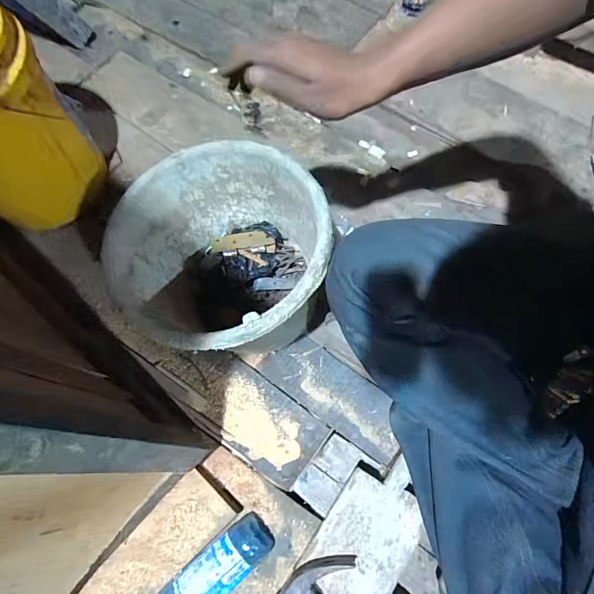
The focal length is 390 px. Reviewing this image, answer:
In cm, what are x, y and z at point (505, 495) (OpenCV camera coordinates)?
(23.1, 21.9, 38.1)

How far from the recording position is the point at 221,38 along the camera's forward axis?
927 millimetres

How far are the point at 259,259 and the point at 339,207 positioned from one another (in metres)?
0.189

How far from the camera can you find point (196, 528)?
0.501 m

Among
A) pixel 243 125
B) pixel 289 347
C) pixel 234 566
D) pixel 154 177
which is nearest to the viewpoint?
pixel 234 566

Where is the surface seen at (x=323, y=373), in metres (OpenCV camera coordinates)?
(0.045, 0.125, 0.608)

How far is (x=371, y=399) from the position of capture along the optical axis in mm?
581

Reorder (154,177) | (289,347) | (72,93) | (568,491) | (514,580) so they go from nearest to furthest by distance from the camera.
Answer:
(514,580) < (568,491) < (154,177) < (289,347) < (72,93)

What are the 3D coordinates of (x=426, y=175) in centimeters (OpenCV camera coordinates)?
(25.2, -22.8, 73.9)

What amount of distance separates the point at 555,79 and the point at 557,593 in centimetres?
87.3

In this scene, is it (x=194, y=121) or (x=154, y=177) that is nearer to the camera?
(x=154, y=177)

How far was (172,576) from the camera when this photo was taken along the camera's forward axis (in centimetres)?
48.0

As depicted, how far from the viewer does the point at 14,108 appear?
611 mm

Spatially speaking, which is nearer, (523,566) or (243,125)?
(523,566)

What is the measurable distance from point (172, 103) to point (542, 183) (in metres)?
0.756

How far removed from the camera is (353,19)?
0.890 meters

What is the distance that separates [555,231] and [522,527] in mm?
334

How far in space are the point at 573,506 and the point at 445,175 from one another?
0.588 m

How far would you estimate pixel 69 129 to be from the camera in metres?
0.707

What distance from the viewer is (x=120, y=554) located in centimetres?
49.7

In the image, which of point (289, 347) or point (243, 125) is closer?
point (289, 347)

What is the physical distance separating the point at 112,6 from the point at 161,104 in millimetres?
320

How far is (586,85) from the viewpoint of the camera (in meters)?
0.740
